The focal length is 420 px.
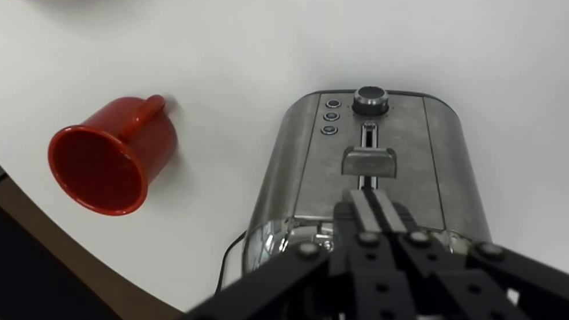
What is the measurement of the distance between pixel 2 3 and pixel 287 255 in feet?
1.416

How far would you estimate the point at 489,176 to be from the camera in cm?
39.4

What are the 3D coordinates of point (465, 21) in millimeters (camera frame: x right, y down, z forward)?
(142, -108, 333)

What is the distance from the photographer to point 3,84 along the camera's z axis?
1.493ft

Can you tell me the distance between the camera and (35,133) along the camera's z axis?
478 millimetres

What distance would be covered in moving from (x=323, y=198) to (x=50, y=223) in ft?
2.550

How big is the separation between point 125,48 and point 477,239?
1.129 feet

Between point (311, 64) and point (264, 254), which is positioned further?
point (311, 64)

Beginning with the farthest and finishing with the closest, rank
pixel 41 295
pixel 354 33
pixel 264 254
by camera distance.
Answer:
pixel 41 295 → pixel 354 33 → pixel 264 254

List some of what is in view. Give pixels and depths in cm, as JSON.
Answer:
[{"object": "knob", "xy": [370, 101], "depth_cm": 31.5}]

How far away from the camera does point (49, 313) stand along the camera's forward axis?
2.585 feet

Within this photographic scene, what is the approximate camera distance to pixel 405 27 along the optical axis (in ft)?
1.131

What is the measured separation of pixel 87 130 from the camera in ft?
1.132

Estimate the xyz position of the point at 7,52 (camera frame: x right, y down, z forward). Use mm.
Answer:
(-279, -109, 434)

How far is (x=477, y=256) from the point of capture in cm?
11.9

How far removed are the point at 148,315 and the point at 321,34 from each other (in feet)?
2.705

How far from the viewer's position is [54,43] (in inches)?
16.43

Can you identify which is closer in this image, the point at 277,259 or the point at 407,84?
the point at 277,259
